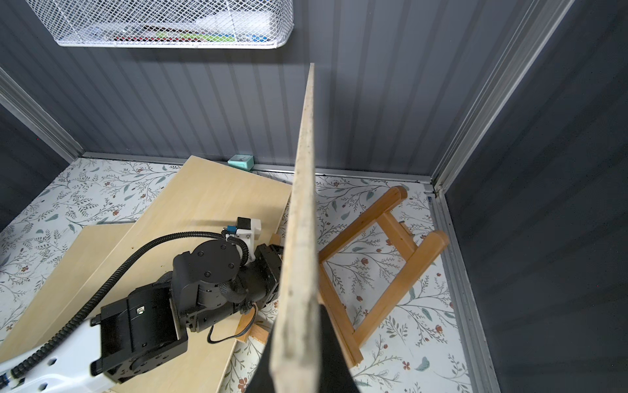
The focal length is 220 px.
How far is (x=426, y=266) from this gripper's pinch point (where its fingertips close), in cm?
21.0

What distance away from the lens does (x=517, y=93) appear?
38.4 cm

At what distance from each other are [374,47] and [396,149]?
0.800 ft

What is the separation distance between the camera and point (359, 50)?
420 mm

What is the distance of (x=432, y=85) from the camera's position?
0.448m

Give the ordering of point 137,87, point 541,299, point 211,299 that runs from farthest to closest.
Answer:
1. point 137,87
2. point 541,299
3. point 211,299

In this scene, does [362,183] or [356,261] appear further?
[362,183]

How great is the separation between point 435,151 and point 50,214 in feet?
3.404

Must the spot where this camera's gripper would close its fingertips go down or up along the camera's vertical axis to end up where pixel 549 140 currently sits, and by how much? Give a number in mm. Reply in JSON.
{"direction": "up", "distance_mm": 121}

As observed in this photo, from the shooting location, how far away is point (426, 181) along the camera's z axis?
606 mm

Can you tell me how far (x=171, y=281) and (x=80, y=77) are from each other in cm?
62.2

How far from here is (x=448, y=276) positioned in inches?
18.22

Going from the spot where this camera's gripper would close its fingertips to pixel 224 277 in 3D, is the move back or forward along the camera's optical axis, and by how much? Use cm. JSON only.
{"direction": "forward", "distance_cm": 14.6}

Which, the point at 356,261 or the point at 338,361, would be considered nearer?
the point at 338,361

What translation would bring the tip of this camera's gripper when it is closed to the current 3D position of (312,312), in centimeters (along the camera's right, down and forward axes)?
(0.2, -1.7, -2.9)

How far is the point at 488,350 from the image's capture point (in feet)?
1.297

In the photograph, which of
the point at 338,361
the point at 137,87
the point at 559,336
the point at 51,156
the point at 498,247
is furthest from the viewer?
the point at 51,156

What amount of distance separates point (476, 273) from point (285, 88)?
1.784ft

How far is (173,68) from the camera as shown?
49.8 cm

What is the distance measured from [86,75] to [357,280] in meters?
0.787

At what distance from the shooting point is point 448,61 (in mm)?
412

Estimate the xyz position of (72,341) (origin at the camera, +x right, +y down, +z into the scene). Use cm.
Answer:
(-23.3, 13.9, 22.1)

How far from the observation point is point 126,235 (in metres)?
0.461

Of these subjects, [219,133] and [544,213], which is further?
[219,133]

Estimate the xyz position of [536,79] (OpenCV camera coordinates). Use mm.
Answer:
(370, -167, 349)

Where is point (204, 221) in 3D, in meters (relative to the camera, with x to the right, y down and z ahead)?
(-0.226, 0.060, 0.499)

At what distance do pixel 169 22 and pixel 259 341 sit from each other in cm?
51.6
